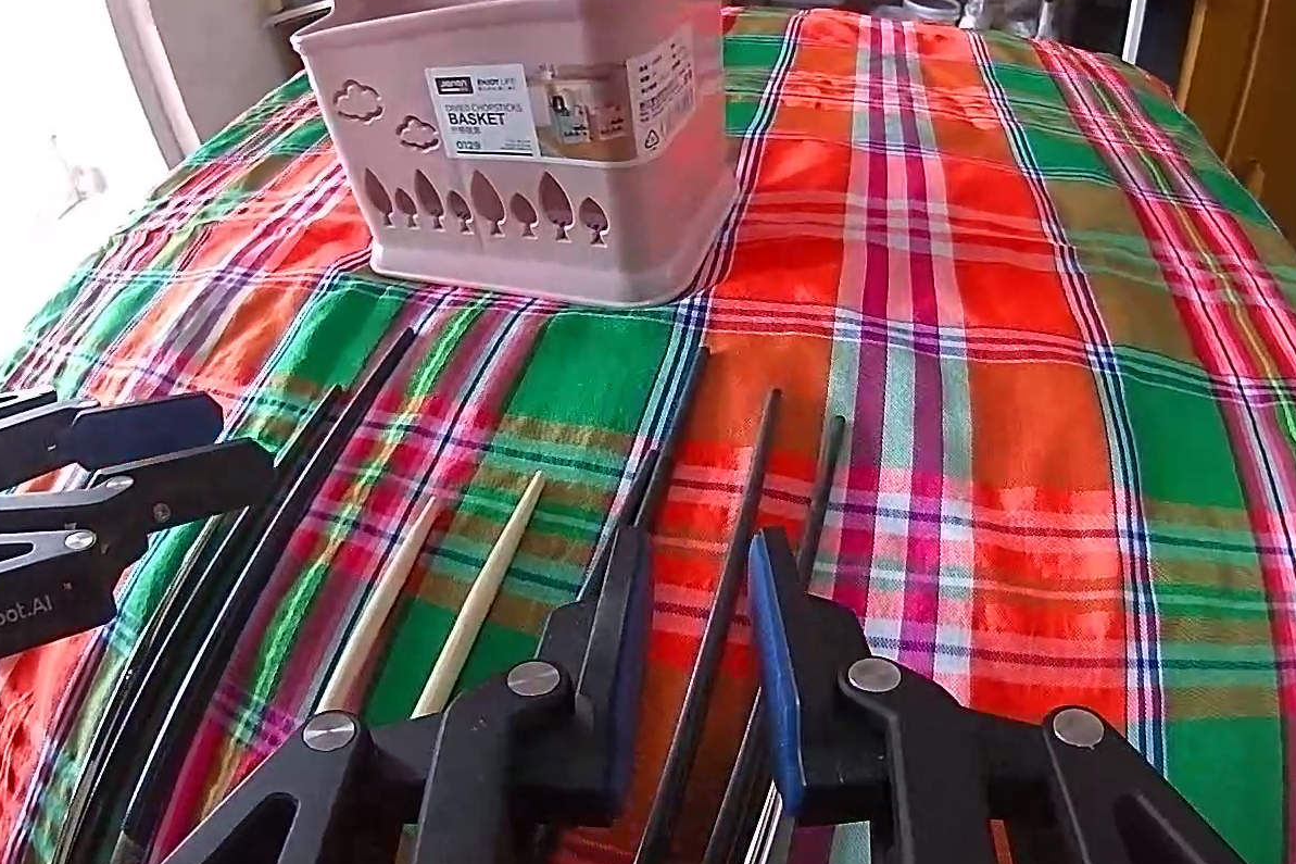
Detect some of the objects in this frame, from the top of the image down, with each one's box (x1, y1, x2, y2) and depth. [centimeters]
1. white chopstick: [412, 471, 545, 716], 15.4 cm
2. white chopstick: [317, 497, 441, 715], 13.9 cm

